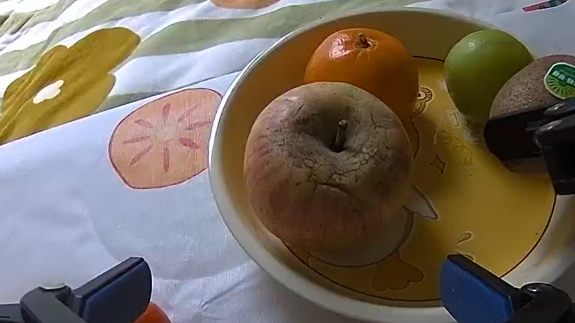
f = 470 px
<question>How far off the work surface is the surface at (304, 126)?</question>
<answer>0.069 m.</answer>
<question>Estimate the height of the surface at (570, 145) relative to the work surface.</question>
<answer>0.111 m.</answer>
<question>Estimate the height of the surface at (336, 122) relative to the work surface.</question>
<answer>0.065 m.</answer>
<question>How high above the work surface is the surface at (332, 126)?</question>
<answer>0.065 m.</answer>
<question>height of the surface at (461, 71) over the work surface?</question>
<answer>0.042 m.</answer>
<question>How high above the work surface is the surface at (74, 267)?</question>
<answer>0.000 m.</answer>
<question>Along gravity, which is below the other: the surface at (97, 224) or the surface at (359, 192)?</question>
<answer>The surface at (97, 224).</answer>
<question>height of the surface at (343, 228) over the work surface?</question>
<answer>0.050 m.</answer>
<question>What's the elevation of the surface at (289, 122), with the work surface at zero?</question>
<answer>0.070 m.</answer>
